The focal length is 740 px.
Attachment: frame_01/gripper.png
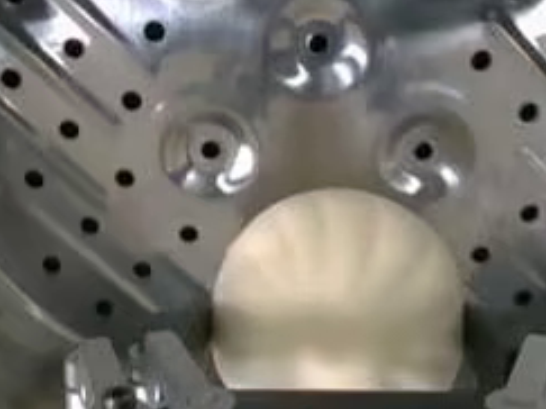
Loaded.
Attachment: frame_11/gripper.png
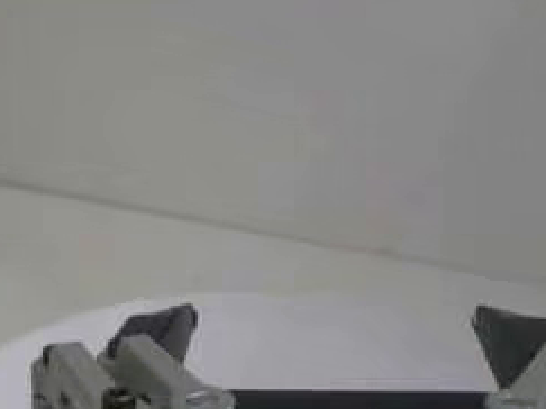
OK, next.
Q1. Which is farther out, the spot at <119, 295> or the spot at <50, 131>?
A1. spot at <50, 131>

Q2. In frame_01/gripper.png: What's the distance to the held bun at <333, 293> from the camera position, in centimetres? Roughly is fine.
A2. 26

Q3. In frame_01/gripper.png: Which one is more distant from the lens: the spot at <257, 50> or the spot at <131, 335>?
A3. spot at <131, 335>

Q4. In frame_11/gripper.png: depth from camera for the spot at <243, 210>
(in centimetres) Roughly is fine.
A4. 63

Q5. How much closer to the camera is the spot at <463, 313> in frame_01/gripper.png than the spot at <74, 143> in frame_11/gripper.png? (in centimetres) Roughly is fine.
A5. 37

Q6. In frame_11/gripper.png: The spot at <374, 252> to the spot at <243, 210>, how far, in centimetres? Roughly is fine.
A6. 12

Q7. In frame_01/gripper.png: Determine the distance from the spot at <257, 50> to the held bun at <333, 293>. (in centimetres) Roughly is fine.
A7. 9

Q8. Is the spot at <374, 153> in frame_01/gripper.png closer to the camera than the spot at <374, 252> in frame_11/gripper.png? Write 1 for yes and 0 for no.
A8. 1

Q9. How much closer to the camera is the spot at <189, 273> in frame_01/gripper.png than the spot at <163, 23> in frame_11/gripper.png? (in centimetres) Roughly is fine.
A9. 33

